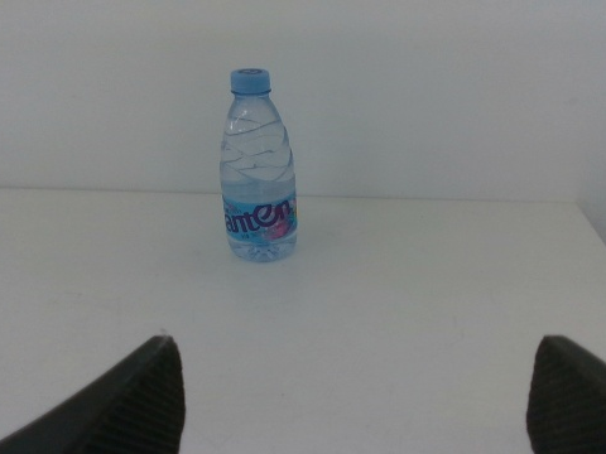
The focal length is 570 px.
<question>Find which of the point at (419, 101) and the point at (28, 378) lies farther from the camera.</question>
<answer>The point at (419, 101)</answer>
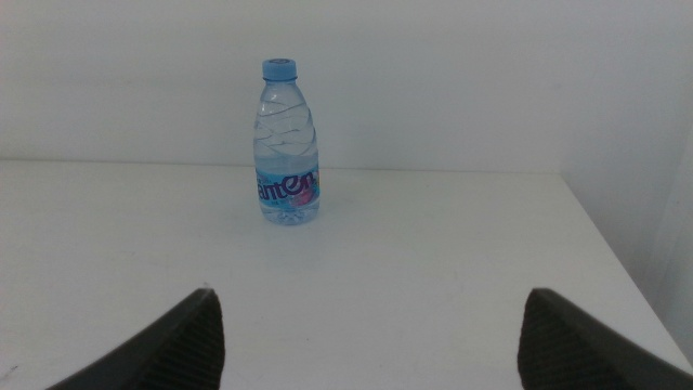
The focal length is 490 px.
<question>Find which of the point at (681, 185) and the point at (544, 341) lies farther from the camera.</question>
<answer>The point at (681, 185)</answer>
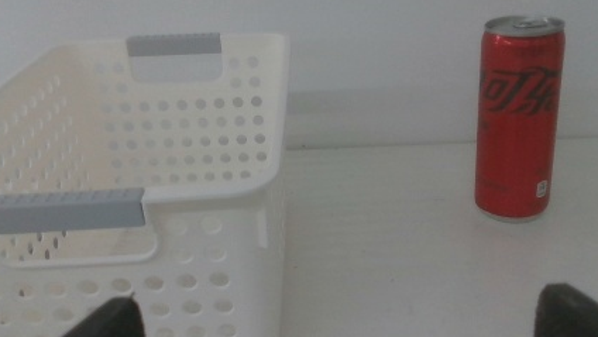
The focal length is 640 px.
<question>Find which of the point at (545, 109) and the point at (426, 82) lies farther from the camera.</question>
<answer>The point at (426, 82)</answer>
